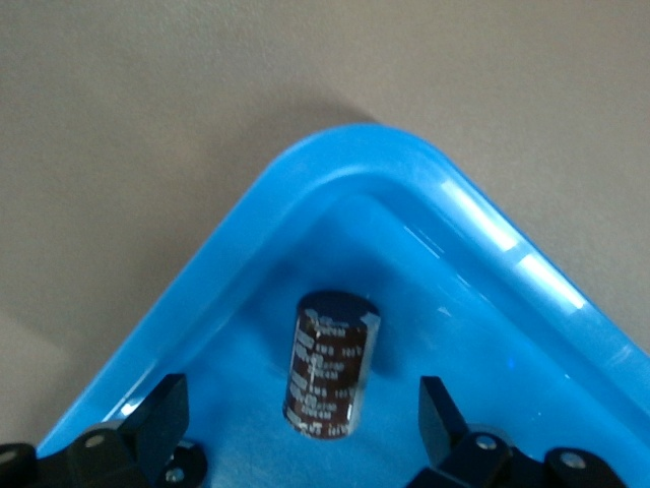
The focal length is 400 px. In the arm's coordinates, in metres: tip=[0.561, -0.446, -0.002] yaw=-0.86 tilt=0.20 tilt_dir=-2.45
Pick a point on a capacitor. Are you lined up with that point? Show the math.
Capacitor: at (337, 324)
Where the gripper would land: (303, 397)
Offset right in the picture ≈ 0.014 m
Offset up in the picture ≈ 0.047 m
Picture right, in the arm's axes = (cos(yaw), sin(yaw)) = (cos(-0.86), sin(-0.86)) = (0.652, -0.758)
Picture up, in the arm's axes = (-sin(yaw), cos(yaw)) = (0.758, 0.652)
Move = offset right × picture right + offset up × picture up = 0.014 × (0.652, -0.758) + 0.047 × (0.758, 0.652) = (0.045, 0.020) m
Target = tip + move = (0.561, -0.446) + (0.045, 0.020) = (0.606, -0.426) m
Length of the move = √(0.045² + 0.020²) = 0.049 m
Lined up (within 0.02 m)? 0.049 ≥ 0.02, so no
